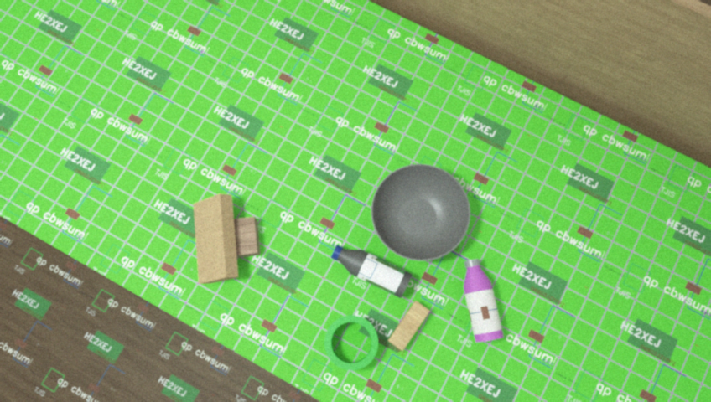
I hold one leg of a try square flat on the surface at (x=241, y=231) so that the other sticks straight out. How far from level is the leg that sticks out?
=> Roughly 90 deg.
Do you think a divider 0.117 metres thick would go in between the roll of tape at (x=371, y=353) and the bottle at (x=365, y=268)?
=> No.
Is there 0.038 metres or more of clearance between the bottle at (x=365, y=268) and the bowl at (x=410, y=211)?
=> No.
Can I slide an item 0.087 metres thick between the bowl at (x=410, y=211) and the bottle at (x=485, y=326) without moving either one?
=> No.
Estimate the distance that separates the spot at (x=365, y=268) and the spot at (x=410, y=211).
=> Roughly 0.161 metres.
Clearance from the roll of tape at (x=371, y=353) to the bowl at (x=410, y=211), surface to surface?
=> Roughly 0.136 metres.
